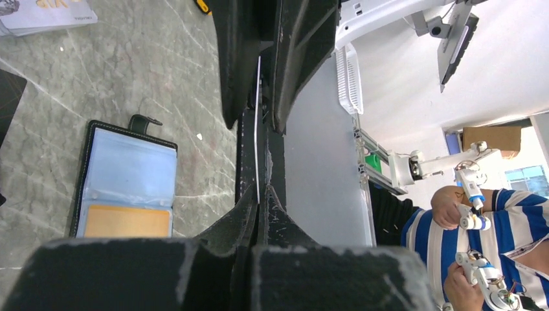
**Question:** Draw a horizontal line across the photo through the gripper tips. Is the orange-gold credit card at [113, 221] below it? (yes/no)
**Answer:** Yes.

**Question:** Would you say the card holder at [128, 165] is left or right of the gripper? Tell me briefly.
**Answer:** Left, I think.

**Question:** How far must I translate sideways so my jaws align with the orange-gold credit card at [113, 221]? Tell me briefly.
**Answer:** About 155 mm left, I think.

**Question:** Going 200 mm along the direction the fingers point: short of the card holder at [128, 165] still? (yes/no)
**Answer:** no

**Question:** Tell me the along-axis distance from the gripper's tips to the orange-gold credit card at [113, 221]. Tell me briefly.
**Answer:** Approx. 43 mm.

